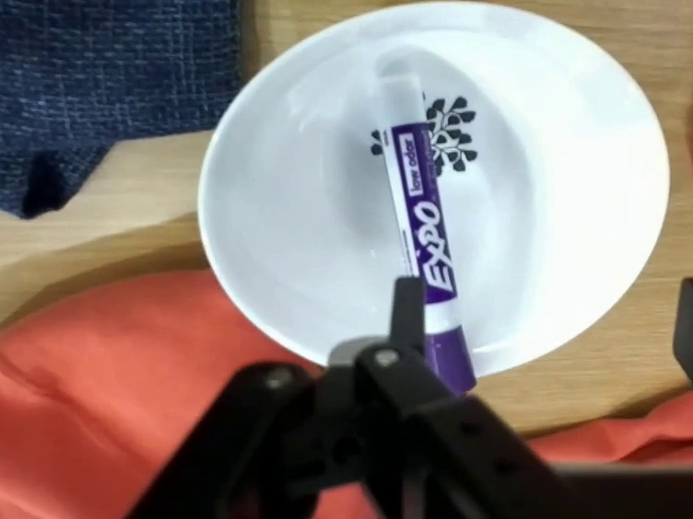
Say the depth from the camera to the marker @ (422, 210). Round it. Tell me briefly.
24 centimeters from the camera.

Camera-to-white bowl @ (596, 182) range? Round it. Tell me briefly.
Its depth is about 23 centimeters.

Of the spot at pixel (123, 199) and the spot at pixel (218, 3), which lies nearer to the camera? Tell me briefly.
The spot at pixel (218, 3) is closer.

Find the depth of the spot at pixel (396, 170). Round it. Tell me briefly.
Around 24 centimeters.

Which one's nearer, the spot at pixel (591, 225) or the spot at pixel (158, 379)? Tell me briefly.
The spot at pixel (591, 225) is closer to the camera.

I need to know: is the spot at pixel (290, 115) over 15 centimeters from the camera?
yes

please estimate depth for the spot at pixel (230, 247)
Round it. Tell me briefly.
It's 24 centimeters away.

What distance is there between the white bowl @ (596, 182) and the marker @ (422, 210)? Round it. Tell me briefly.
Approximately 6 centimeters.

